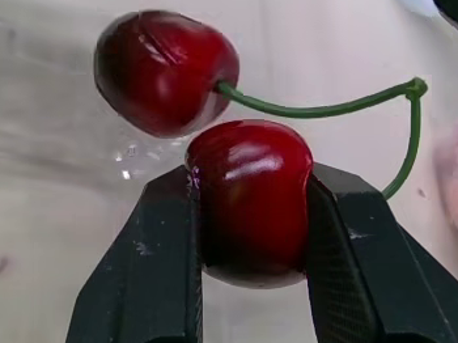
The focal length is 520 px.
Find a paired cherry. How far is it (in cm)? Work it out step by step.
Location: (165, 71)
Endpoints: (140, 129), (185, 17)
Span in the image = √((185 − 140)² + (129 − 17)²) = 121 px
Real span ≈ 2.6 cm
Depth = focal length × real span / span in the image = 520 × 2.6 / 121 = 11.2 cm
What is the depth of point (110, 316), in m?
0.062
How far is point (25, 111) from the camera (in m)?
0.263
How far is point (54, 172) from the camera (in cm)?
26.2
